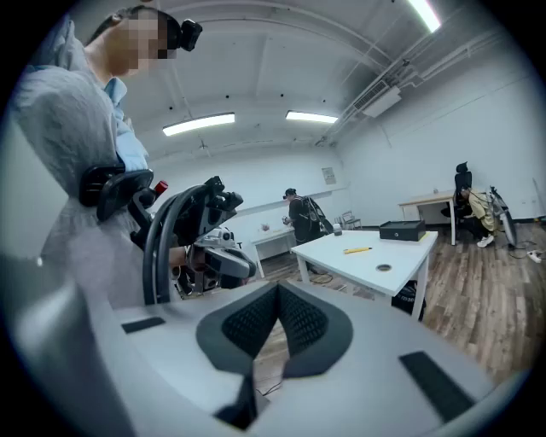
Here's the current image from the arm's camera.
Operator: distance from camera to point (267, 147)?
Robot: Approximately 313.8 centimetres.
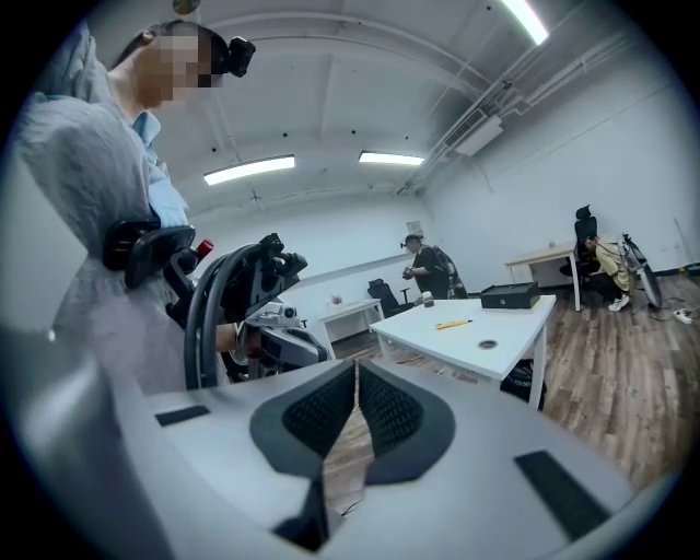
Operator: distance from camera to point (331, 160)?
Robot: Approximately 243.1 centimetres.
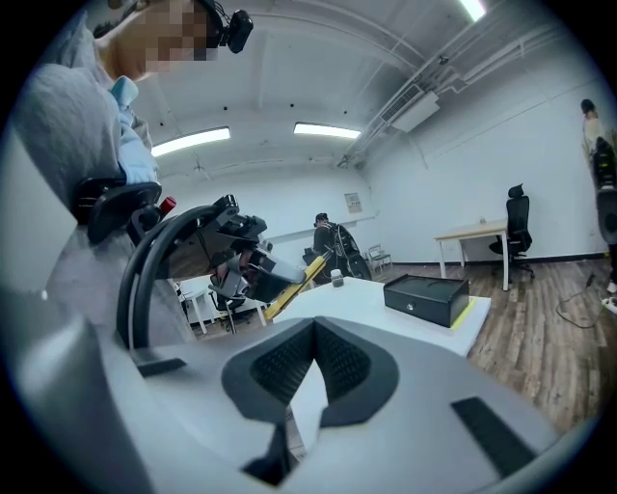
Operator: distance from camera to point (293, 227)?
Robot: Approximately 298.2 centimetres.
